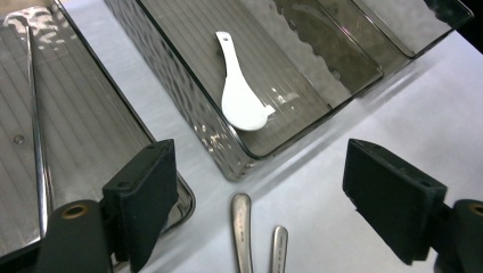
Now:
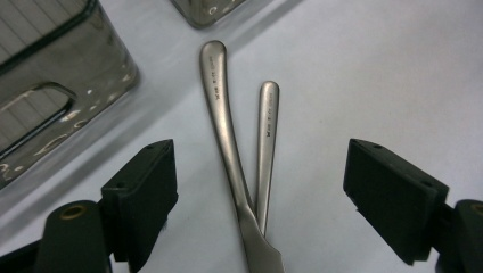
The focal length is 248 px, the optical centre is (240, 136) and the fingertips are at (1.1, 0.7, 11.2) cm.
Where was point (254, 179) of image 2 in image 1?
out of view
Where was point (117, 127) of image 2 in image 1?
[162, 258]
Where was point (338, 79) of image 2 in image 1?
[332, 226]
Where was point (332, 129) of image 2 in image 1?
[327, 269]
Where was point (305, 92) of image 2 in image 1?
[307, 237]
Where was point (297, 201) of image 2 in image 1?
out of view
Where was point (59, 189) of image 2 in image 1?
out of view
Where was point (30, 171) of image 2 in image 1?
out of view
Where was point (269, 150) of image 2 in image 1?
out of view
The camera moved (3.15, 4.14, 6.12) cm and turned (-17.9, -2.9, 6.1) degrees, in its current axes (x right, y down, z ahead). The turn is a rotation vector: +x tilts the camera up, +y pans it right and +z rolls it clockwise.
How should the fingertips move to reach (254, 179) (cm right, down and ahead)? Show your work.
Match in image 1: out of view, so can't triangulate
Depth by eye: about 15.8 cm
Right of the camera = (x - centre x) * depth / focal length = (254 - 240) * 15.8 / 248 = 0.9 cm
Down from the camera = (y - centre y) * depth / focal length = (179 - 136) * 15.8 / 248 = 2.7 cm
From the fingertips = (right, down, depth) - fingertips = (0.9, 2.7, 15.8) - (1.1, 0.7, 11.2) = (-0.2, 2.0, 4.6) cm
Between the fingers? no
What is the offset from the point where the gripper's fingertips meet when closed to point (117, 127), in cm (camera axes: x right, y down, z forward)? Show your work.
Match in image 1: (162, 258)
Lens distortion: small
With the camera's turn undone = (162, 258) rotated by (17.9, 2.9, -6.1) degrees = (190, 177)
Parallax in x = 190 - 117 = 73 px
Pixels from centre = 190 - 240 = -50 px
Depth = (focal length * move right - pixels from centre * move ahead) / parallax = (248 * 3.15 - (-50) * 6.12) / 73 = (781.2 - (-306)) / 73 = 1087.2 / 73 = 14.9 cm
Right of the camera = (x - centre x) * depth / focal length = (117 - 240) * 14.9 / 248 = -7.4 cm
Down from the camera = (y - centre y) * depth / focal length = (127 - 136) * 14.9 / 248 = -0.5 cm
From the fingertips = (right, down, depth) - fingertips = (-7.4, -0.5, 14.9) - (1.1, 0.7, 11.2) = (-8.5, -1.2, 3.7) cm
Between the fingers? no
